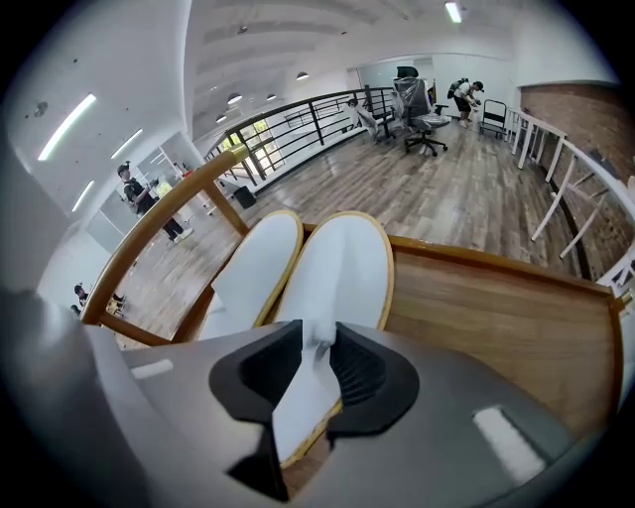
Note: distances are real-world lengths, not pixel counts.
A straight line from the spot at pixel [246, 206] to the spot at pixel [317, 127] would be 1.96 metres long.
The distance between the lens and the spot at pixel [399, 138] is 2.15 metres.
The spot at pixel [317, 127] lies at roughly 2.31 metres from the camera.
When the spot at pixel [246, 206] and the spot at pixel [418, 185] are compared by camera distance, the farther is the spot at pixel [246, 206].
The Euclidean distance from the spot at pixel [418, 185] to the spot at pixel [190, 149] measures 6.59 metres.
